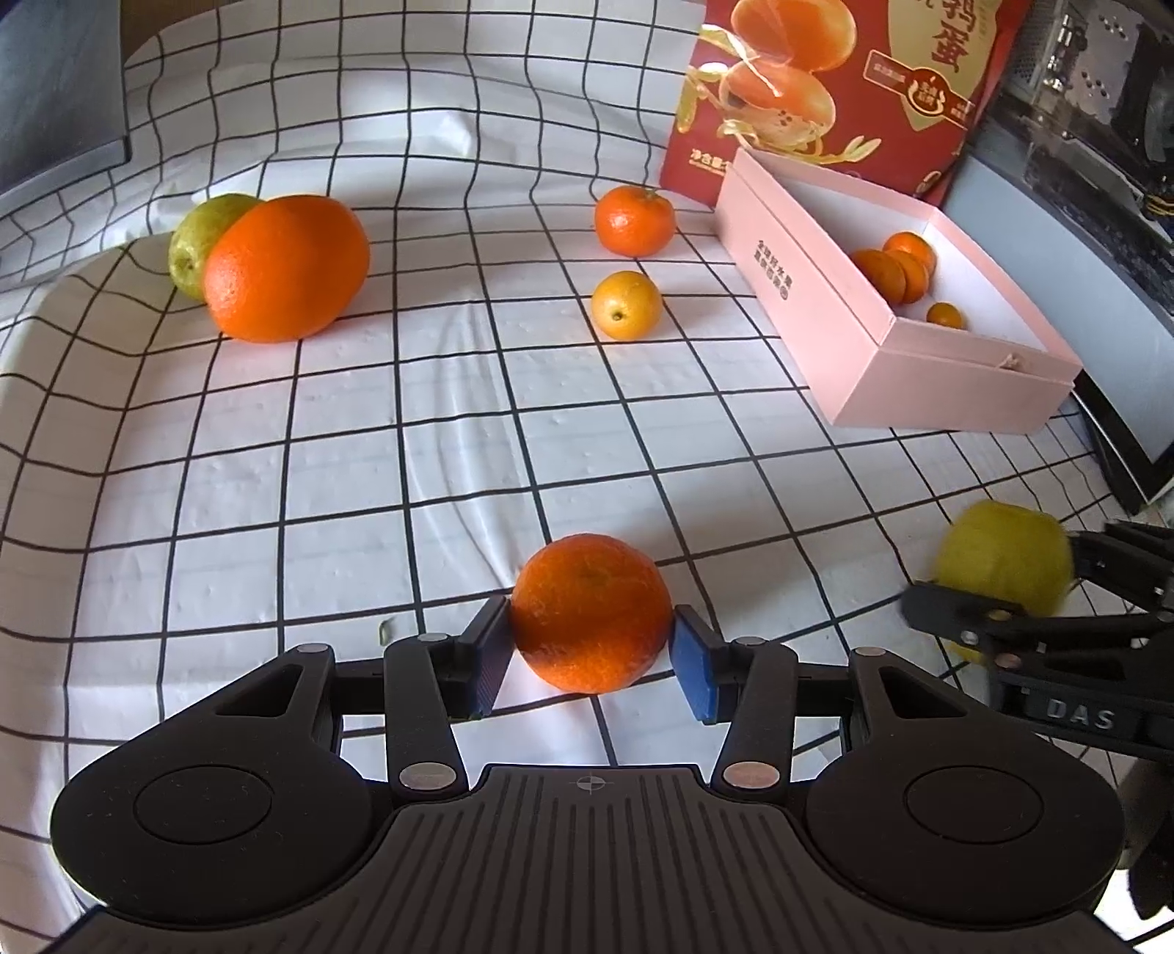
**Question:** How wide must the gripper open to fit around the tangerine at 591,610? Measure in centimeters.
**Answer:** 4.1 cm

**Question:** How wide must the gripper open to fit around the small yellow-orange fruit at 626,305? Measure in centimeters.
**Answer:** 3.3 cm

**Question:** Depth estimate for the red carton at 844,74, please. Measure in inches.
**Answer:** 10.8 in

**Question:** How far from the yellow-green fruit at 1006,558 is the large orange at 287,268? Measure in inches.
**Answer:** 11.4 in

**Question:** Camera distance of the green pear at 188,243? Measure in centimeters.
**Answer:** 19.9 cm

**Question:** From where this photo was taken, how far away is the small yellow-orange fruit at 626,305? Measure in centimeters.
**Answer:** 23.9 cm

